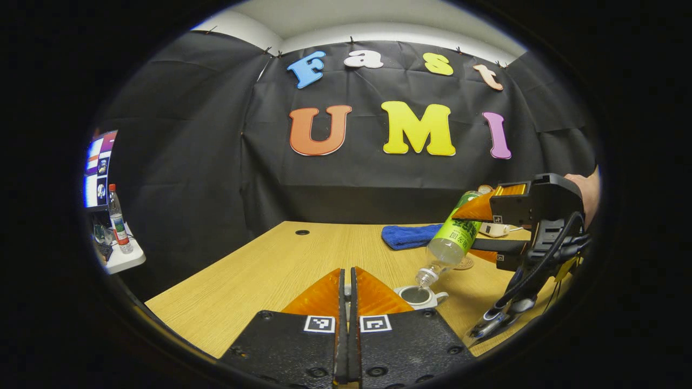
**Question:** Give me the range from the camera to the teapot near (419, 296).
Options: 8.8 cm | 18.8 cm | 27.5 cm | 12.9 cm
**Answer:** 18.8 cm

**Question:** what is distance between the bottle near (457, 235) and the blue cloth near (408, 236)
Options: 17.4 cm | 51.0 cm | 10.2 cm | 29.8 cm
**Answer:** 29.8 cm

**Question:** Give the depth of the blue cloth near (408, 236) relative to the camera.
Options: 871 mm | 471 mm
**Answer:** 471 mm

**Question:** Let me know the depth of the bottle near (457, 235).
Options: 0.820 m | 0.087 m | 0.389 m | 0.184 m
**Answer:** 0.184 m

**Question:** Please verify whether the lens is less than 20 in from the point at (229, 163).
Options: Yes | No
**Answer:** No

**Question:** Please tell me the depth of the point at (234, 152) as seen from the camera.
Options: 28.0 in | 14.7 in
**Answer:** 28.0 in

